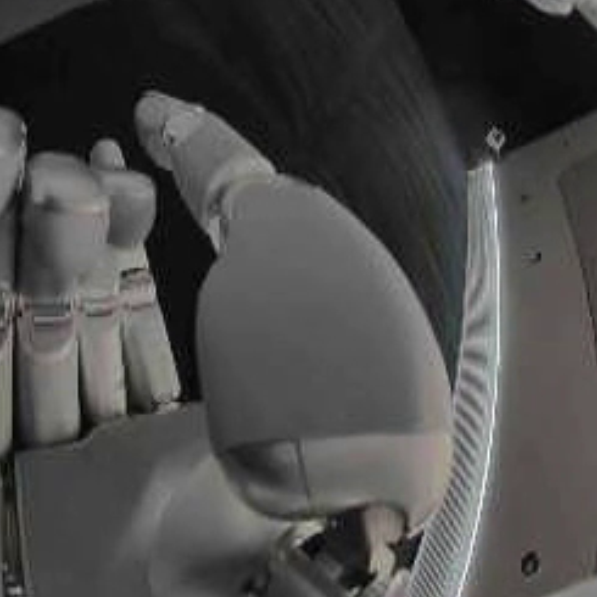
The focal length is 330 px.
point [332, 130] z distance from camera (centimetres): 121
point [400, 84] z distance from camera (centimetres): 186
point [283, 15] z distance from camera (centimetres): 106
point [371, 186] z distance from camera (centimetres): 140
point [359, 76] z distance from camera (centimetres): 145
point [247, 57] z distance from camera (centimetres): 90
